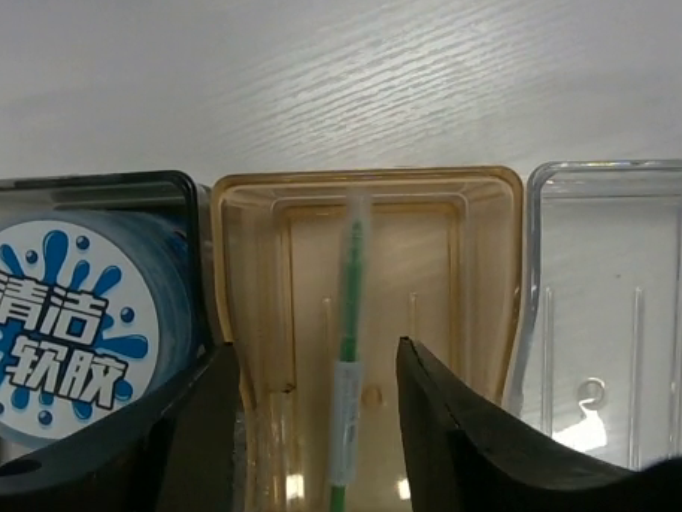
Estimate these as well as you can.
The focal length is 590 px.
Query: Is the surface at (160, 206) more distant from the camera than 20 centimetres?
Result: no
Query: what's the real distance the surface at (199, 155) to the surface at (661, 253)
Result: Approximately 17.0 centimetres.
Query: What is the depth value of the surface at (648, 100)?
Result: Roughly 20.7 centimetres.
